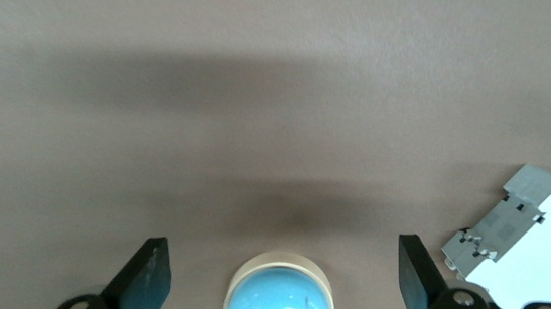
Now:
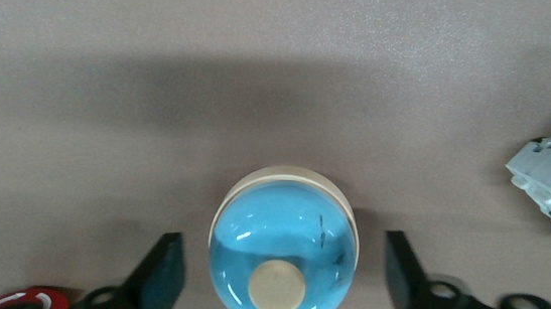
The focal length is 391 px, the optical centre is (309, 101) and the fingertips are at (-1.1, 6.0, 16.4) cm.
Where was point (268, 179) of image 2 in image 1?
[269, 265]
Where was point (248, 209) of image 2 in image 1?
[254, 290]
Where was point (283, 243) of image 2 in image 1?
out of view
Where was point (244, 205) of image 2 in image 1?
[252, 286]
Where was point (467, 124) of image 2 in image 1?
[413, 214]
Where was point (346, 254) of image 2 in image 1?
out of view
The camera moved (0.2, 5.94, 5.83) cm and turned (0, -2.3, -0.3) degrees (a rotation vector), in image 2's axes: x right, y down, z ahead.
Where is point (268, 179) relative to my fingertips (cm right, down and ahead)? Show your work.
Match in image 1: (269, 265)
Lens distortion: small
Corrected for the turn = (269, 265) rotated by (0, 2.3, 0.3) degrees = (284, 264)
Disparity in y = 264 − 179 = 85 px
Pixels from centre = 264 − 101 = 163 px
Depth = (focal length × move down − pixels from centre × move ahead) / disparity = (391 × 5.94 − 163 × 5.83) / 85 = (2322.54 − 950.29) / 85 = 1372.25 / 85 = 16.1 cm
Right of the camera = (x − centre x) × depth / focal length = (268 − 309) × 16.1 / 391 = -1.7 cm
Down from the camera = (y − centre y) × depth / focal length = (179 − 101) × 16.1 / 391 = 3.2 cm
From the fingertips = (right, down, depth) − fingertips = (-1.7, 3.2, 16.1) − (-1.1, 6.0, 16.4) = (-0.6, -2.8, -0.3) cm
Between the fingers? no
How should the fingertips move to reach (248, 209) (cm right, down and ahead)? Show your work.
Match in image 1: (254, 290)
Lens distortion: small
Corrected for the turn = (254, 290) rotated by (0, 2.3, 0.3) degrees = (269, 289)
Disparity in y = 289 − 209 = 80 px
Pixels from centre = 289 − 101 = 188 px
Depth = (focal length × move down − pixels from centre × move ahead) / disparity = (391 × 5.94 − 188 × 5.83) / 80 = (2322.54 − 1096.04) / 80 = 1226.5 / 80 = 15.3 cm
Right of the camera = (x − centre x) × depth / focal length = (248 − 309) × 15.3 / 391 = -2.4 cm
Down from the camera = (y − centre y) × depth / focal length = (209 − 101) × 15.3 / 391 = 4.2 cm
From the fingertips = (right, down, depth) − fingertips = (-2.4, 4.2, 15.3) − (-1.1, 6.0, 16.4) = (-1.3, -1.8, -1.1) cm
Between the fingers? no
